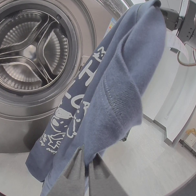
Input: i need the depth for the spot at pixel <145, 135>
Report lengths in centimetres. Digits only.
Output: 118.1
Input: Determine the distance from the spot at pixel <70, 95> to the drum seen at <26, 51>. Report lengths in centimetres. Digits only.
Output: 46.0
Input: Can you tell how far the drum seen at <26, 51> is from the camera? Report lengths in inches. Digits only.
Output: 12.9
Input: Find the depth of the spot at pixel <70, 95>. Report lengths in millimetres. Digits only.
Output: 148
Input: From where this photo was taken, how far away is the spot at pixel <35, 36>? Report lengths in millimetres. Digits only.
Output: 324
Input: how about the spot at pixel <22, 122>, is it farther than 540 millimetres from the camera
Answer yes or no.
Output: no
